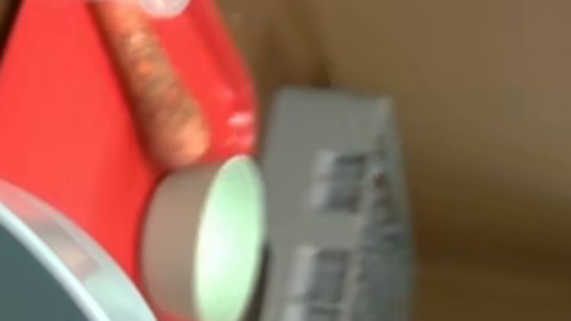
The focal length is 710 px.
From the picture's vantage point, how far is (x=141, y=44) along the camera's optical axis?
1.246ft

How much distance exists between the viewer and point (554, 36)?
68.8 centimetres

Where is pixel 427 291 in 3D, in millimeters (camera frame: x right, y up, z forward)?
(224, -212, 1153)

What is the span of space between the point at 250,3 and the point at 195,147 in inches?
8.33

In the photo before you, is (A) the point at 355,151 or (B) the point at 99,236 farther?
(A) the point at 355,151

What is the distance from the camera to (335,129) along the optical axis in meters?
0.664

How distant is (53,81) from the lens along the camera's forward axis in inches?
13.39

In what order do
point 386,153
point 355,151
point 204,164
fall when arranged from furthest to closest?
1. point 386,153
2. point 355,151
3. point 204,164

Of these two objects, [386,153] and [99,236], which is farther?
[386,153]

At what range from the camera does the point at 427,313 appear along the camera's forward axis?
113.9 centimetres

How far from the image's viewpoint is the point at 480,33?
2.308ft

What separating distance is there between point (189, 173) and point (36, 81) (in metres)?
0.136

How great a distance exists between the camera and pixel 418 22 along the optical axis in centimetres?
70.7

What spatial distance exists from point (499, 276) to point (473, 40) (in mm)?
543

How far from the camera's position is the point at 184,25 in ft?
1.560

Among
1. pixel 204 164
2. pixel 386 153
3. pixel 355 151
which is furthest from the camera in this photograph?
pixel 386 153

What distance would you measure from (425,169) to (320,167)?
320 mm

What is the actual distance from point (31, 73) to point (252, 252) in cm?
24.0

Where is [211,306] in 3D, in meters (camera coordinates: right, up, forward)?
(-0.052, -0.101, 0.481)

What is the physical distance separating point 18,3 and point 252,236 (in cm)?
25.7

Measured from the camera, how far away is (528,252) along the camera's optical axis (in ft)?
3.534

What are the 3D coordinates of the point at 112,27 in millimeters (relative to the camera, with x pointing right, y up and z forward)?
(-90, 69, 369)

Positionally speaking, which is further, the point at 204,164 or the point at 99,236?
the point at 204,164
